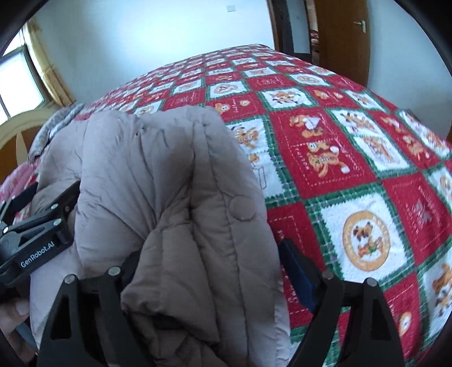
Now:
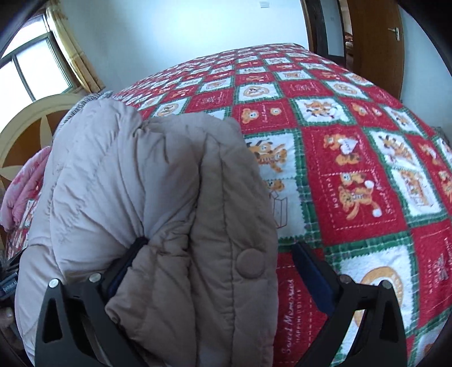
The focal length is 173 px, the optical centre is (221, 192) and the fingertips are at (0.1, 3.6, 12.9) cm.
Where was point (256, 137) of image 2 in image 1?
[229, 125]
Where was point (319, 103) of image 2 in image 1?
[283, 92]
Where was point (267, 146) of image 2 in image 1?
[240, 130]
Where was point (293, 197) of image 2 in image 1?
[268, 165]
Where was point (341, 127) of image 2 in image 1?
[304, 109]
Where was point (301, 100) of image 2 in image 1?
[267, 91]
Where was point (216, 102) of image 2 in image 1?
[189, 101]
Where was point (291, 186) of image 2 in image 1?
[266, 157]
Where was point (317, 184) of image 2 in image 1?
[288, 153]
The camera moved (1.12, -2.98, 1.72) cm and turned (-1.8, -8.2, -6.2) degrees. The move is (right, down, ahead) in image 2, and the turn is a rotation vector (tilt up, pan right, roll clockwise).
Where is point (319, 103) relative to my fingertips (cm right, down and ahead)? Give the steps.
In image 1: (283, 92)
Lens distortion: large, but it has little effect on this depth
Corrected for the turn = (283, 92) rotated by (1.8, 8.2, 6.2) degrees = (326, 87)
Shift in y = 87 - 103 = -16 px
Pixels from centre = 87 - 192 = -105 px
Depth = (focal length * move down - pixels from centre * move ahead) / shift = (173 * (-2.98) - (-105) * 1.72) / (-16) = (-515.54 - (-180.6)) / (-16) = -334.94 / (-16) = 20.9 cm
Right of the camera ~ 15.1 cm
Down from the camera ~ -13.8 cm
From the fingertips = (right, down, depth) - fingertips = (15.1, -13.8, 20.9) - (0.1, 3.6, 12.9) = (15.0, -17.4, 8.0) cm
Would the fingertips close on that exact spot? no
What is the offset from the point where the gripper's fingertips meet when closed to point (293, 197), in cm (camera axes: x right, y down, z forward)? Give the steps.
In image 1: (268, 165)
Lens distortion: small
Corrected for the turn = (268, 165) rotated by (1.8, 8.2, 6.2) degrees = (299, 165)
Shift in y = 165 - 197 = -32 px
Pixels from centre = 165 - 192 = -27 px
Depth = (focal length * move down - pixels from centre * move ahead) / shift = (173 * (-2.98) - (-27) * 1.72) / (-32) = (-515.54 - (-46.44)) / (-32) = -469.1 / (-32) = 14.7 cm
Right of the camera ~ 6.6 cm
Down from the camera ~ 0.4 cm
From the fingertips = (right, down, depth) - fingertips = (6.6, 0.4, 14.7) - (0.1, 3.6, 12.9) = (6.5, -3.2, 1.8) cm
Would the fingertips close on that exact spot? no
